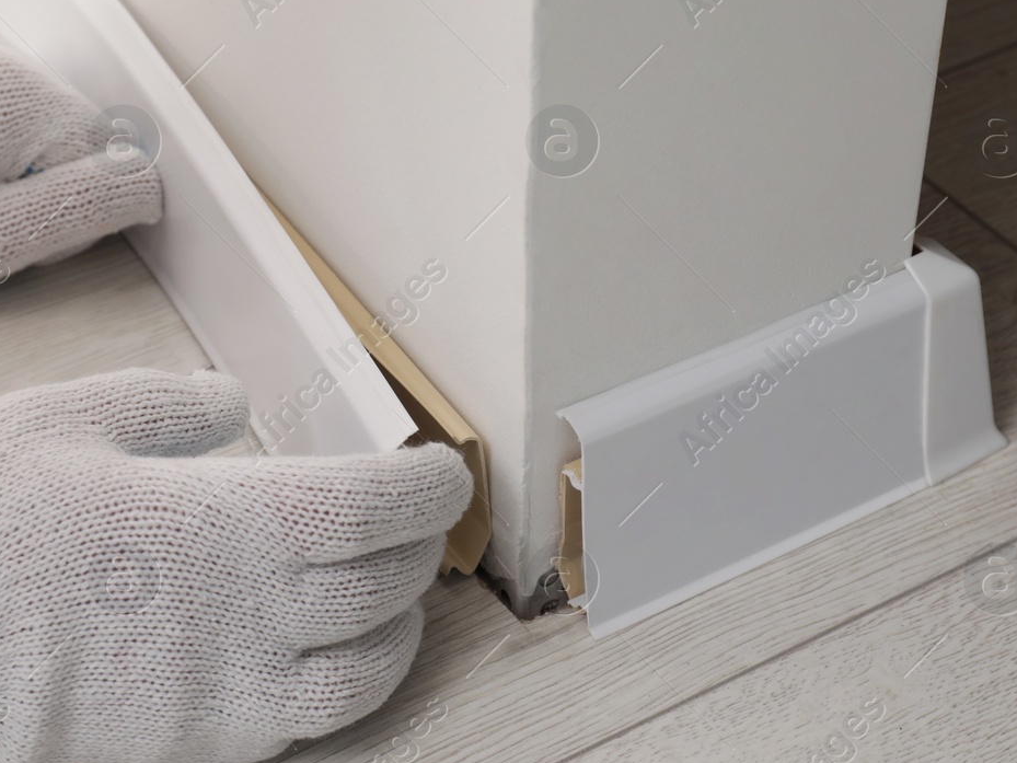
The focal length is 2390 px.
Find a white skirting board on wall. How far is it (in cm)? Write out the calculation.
Pixel: (781, 437)
Edge pixels: (585, 550), (980, 322)
Apparent span = √((980 − 585)² + (550 − 322)²) = 456 px
Real span ≈ 13.1 cm
Distance = focal length × real span / apparent span = 2390 × 13.1 / 456 = 68.7 cm
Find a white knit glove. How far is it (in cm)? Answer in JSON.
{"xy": [113, 590], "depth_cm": 63.3}
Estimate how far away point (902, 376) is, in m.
0.70
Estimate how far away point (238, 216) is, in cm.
74.6
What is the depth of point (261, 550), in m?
0.64
